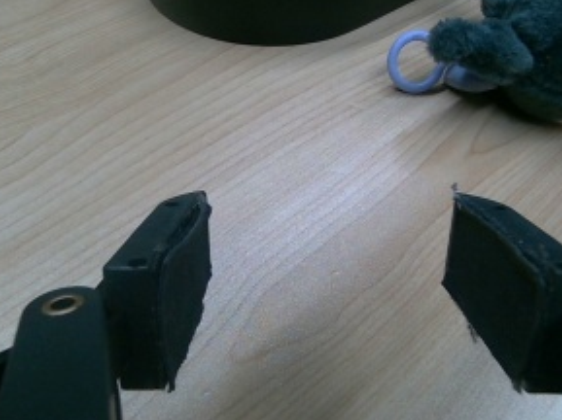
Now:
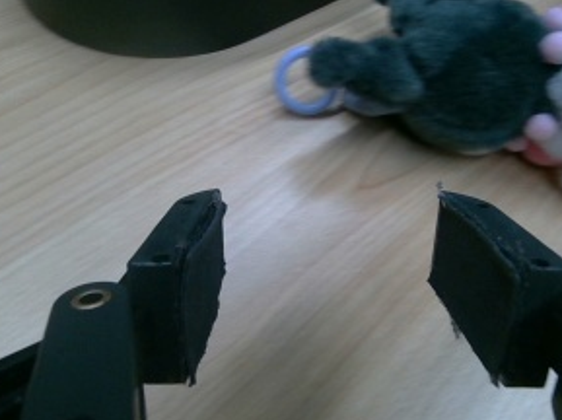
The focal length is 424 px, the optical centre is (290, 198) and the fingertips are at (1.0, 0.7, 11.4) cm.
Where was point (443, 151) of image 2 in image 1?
[542, 122]
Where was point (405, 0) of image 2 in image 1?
out of view
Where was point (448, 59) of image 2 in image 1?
[557, 34]
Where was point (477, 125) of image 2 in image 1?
out of view
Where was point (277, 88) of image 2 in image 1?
[389, 68]
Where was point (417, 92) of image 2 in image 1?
[529, 64]
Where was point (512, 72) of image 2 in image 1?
out of view
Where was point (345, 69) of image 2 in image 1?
[466, 44]
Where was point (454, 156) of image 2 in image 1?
[553, 126]
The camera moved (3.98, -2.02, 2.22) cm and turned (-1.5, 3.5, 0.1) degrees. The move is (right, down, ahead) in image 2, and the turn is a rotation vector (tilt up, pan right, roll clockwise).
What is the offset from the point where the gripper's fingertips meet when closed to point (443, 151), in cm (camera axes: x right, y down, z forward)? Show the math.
In image 1: (542, 122)
Lens distortion: small
Without the rotation = (542, 122) rotated by (1.5, -3.5, -0.1) degrees = (509, 113)
Parallax in x = 509 - 443 = 66 px
Pixels from centre = 509 - 290 = 219 px
Depth = (focal length · move right - pixels from centre · move ahead) / parallax = (424 · 3.98 - 219 · 2.22) / 66 = (1687.52 - 486.18) / 66 = 1201.34 / 66 = 18.2 cm
Right of the camera = (x - centre x) · depth / focal length = (443 - 290) · 18.2 / 424 = 6.6 cm
Down from the camera = (y - centre y) · depth / focal length = (151 - 198) · 18.2 / 424 = -2.0 cm
Offset = (right, down, depth) - fingertips = (6.6, -2.0, 18.2) - (1.0, 0.7, 11.4) = (5.6, -2.7, 6.8) cm
Between the fingers? no
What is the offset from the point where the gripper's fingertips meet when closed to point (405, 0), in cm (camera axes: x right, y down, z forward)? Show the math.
In image 1: out of view, so can't triangulate
Estimated depth ≈ 18.5 cm
Right of the camera = (x - centre x) · depth / focal length = (405 - 290) · 18.5 / 424 = 5.0 cm
Down from the camera = (y - centre y) · depth / focal length = (0 - 198) · 18.5 / 424 = -8.6 cm
Offset = (right, down, depth) - fingertips = (5.0, -8.6, 18.5) - (1.0, 0.7, 11.4) = (4.0, -9.3, 7.1) cm
Between the fingers? no
